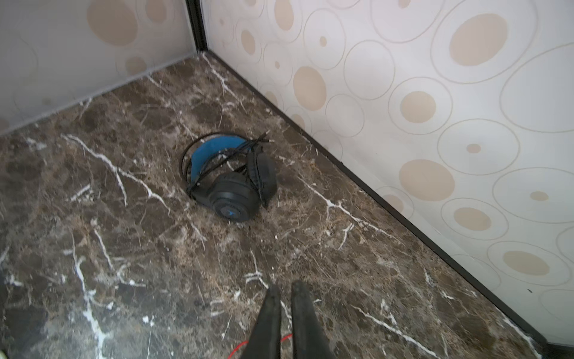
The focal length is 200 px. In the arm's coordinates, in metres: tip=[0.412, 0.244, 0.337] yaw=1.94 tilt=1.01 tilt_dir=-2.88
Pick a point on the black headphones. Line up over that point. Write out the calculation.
Black headphones: pixel (246, 187)
Going straight down, the gripper lands at: (257, 302)
Error right in the image ≈ -0.033 m
Error up in the image ≈ 0.167 m
Image right, in the arm's axes = (cos(yaw), sin(yaw)) = (cos(1.94), sin(1.94)) = (-0.361, 0.933)
Image up, in the arm's axes = (-sin(yaw), cos(yaw)) = (-0.933, -0.361)
Move = error right * image right + error up * image up = -0.033 * (-0.361, 0.933) + 0.167 * (-0.933, -0.361) = (-0.144, -0.091) m
New position = tip + move = (0.412, 0.244) + (-0.144, -0.091) = (0.268, 0.153) m
Length of the move = sqrt((-0.144)^2 + (-0.091)^2) = 0.170 m
Lined up already (within 0.02 m)? 0.170 >= 0.02, so no
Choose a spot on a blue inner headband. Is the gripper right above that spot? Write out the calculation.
Blue inner headband: pixel (224, 142)
Going straight down, the gripper lands at: (257, 302)
Error right in the image ≈ -0.096 m
Error up in the image ≈ 0.303 m
Image right, in the arm's axes = (cos(yaw), sin(yaw)) = (cos(1.94), sin(1.94)) = (-0.361, 0.933)
Image up, in the arm's axes = (-sin(yaw), cos(yaw)) = (-0.933, -0.361)
Move = error right * image right + error up * image up = -0.096 * (-0.361, 0.933) + 0.303 * (-0.933, -0.361) = (-0.248, -0.199) m
New position = tip + move = (0.412, 0.244) + (-0.248, -0.199) = (0.164, 0.045) m
Length of the move = sqrt((-0.248)^2 + (-0.199)^2) = 0.318 m
Lined up (within 0.02 m)? 0.318 >= 0.02, so no
